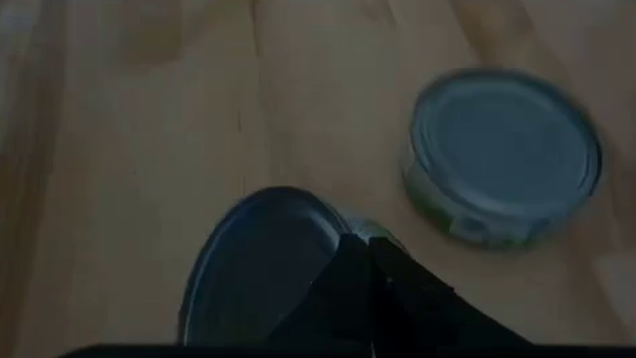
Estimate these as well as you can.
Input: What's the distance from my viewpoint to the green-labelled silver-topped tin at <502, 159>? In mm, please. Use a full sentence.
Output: In this image, the depth of the green-labelled silver-topped tin at <502, 159> is roughly 192 mm.
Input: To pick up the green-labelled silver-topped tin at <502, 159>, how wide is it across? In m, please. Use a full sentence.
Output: Width-wise, the green-labelled silver-topped tin at <502, 159> comes in at 0.082 m.
